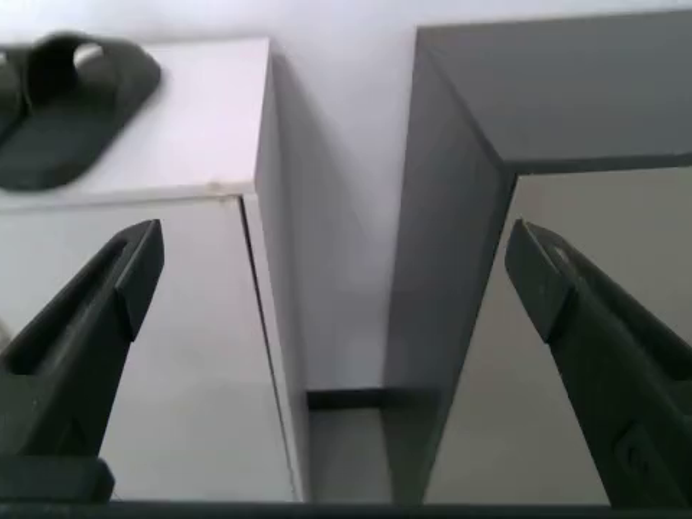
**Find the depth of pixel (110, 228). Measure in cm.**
Approximately 30.0 cm.

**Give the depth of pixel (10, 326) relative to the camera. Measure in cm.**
It's about 35.3 cm away.

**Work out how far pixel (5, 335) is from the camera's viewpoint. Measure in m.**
Close to 0.359 m.

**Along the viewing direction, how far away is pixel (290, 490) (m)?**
The camera is 0.587 m from pixel (290, 490).

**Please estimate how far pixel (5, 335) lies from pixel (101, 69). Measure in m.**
Around 0.236 m, point to point.

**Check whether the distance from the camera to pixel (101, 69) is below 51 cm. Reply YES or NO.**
YES

